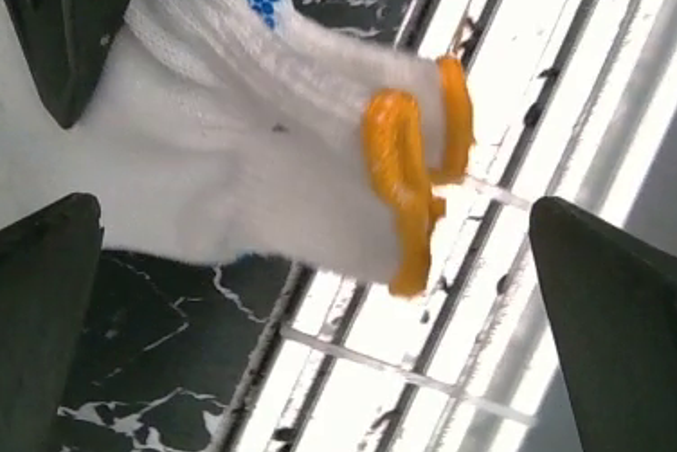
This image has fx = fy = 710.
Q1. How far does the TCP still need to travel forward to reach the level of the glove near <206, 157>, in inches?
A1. 1.2

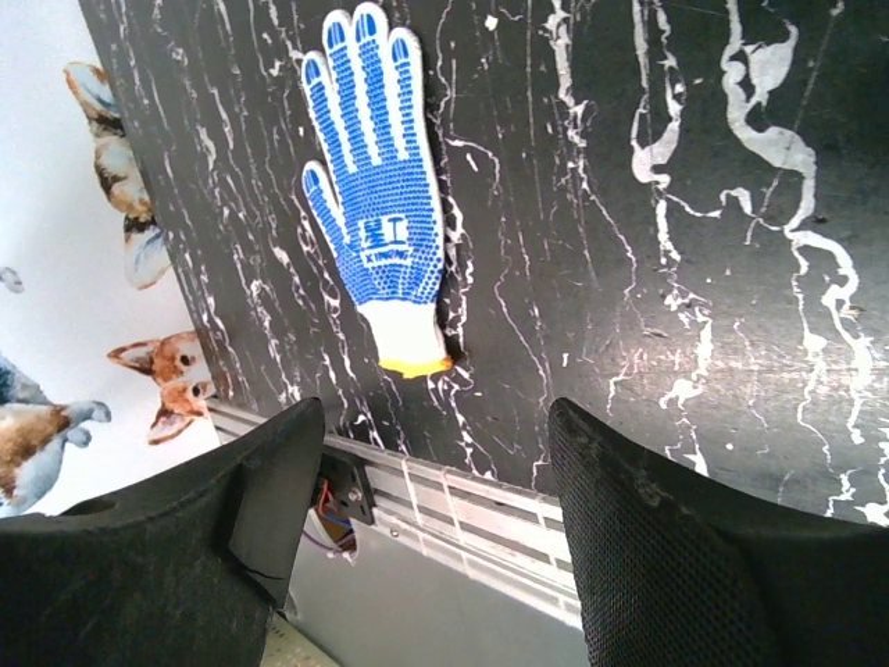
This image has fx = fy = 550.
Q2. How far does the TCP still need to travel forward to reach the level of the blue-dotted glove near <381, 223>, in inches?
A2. 8.0

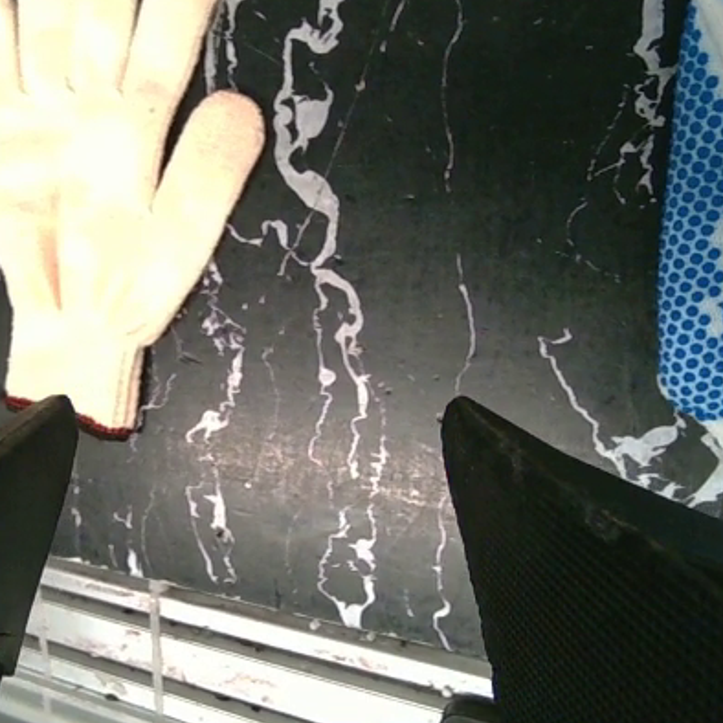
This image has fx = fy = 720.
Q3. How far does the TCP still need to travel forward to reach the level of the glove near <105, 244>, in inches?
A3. 5.5

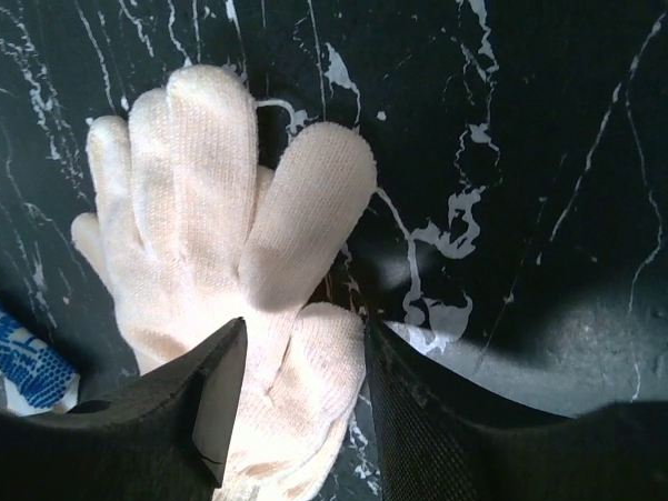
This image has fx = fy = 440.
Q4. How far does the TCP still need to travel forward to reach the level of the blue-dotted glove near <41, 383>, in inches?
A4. 1.9

